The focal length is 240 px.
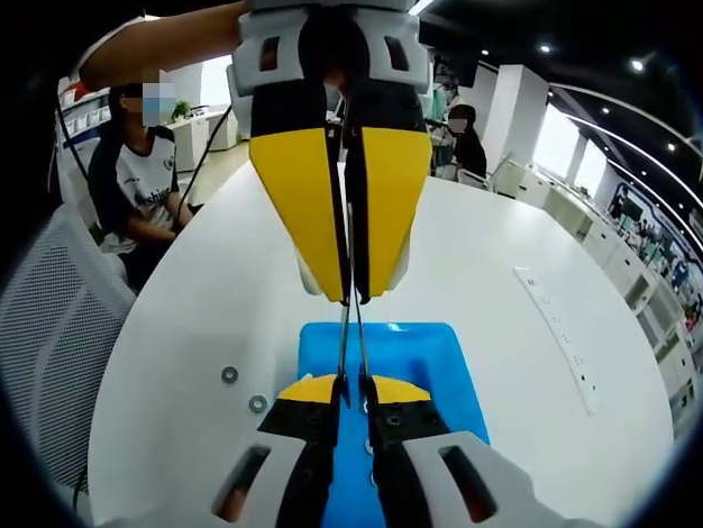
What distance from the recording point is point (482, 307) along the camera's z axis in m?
0.276

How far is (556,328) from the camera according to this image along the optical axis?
25.5 cm

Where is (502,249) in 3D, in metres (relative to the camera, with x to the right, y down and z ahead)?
(0.302, -0.030, 0.407)

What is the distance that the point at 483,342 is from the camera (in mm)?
232

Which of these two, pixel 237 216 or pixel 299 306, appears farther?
pixel 237 216

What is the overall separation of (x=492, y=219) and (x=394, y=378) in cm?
50.6

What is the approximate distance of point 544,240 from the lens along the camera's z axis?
19.77 inches

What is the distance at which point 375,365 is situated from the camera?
0.195 m

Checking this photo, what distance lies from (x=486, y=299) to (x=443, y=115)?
1.779 m

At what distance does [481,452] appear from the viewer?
4.3 centimetres

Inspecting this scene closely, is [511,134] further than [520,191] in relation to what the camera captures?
Yes

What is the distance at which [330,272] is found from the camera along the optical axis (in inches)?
2.38

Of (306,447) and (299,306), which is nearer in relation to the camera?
(306,447)

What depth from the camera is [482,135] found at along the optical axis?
3444mm

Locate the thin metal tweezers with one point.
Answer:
(361,336)

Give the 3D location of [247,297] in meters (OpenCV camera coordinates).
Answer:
(-0.113, 0.035, 0.240)

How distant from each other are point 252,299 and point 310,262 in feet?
0.676

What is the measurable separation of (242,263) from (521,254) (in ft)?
1.684
